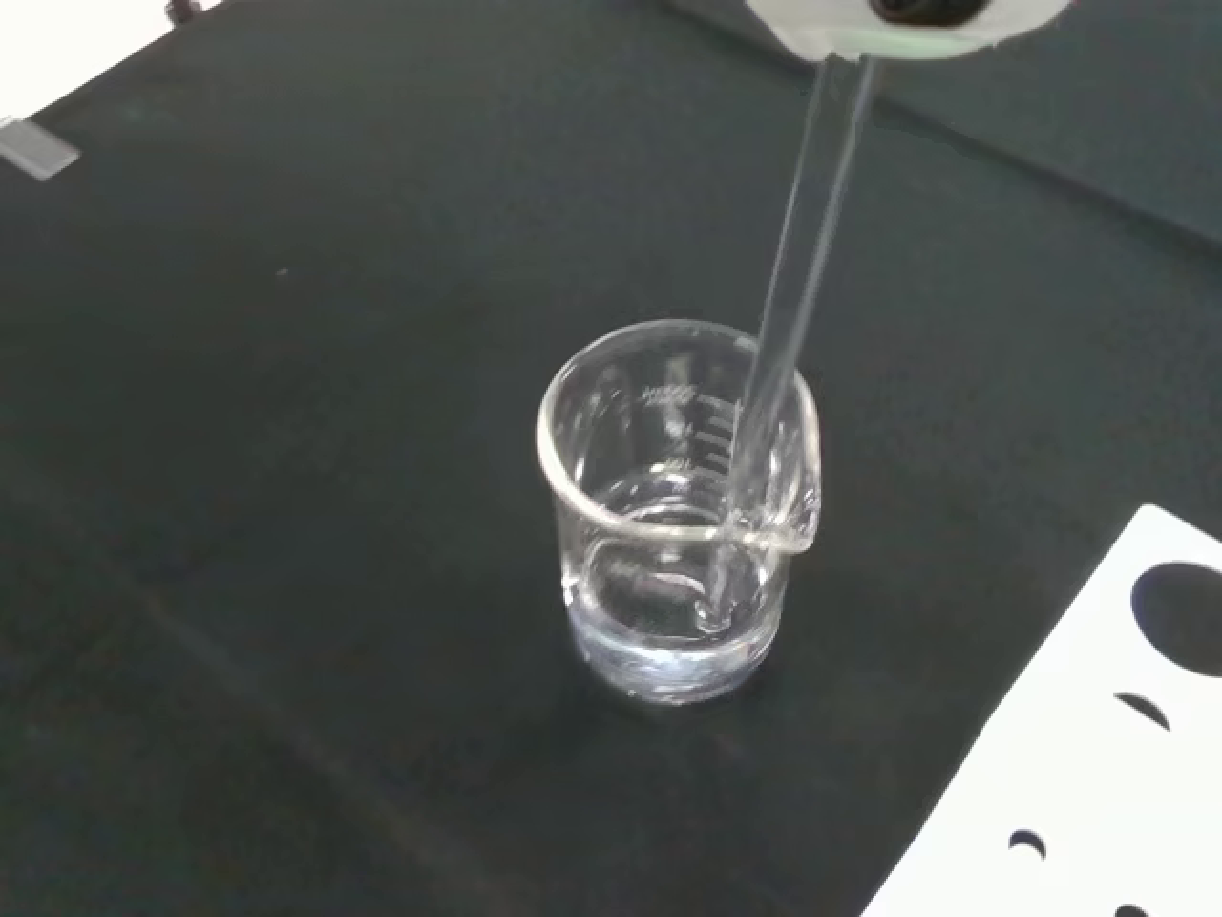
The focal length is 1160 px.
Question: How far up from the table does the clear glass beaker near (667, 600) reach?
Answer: 3.8 in

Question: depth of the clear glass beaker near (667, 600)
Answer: 11.5 in

